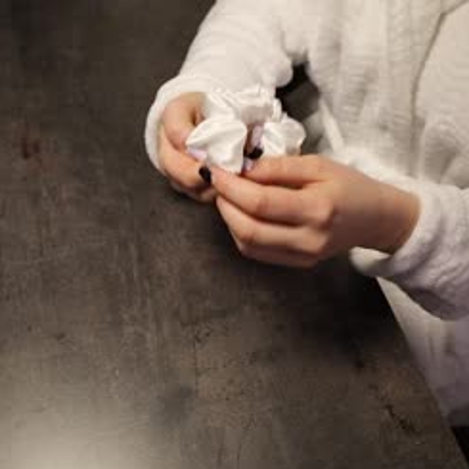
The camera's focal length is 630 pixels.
I'd like the distance from the camera to the white scrunchie @ <242, 127>. Use inches. Answer in a sentence.
It's 18.5 inches away.

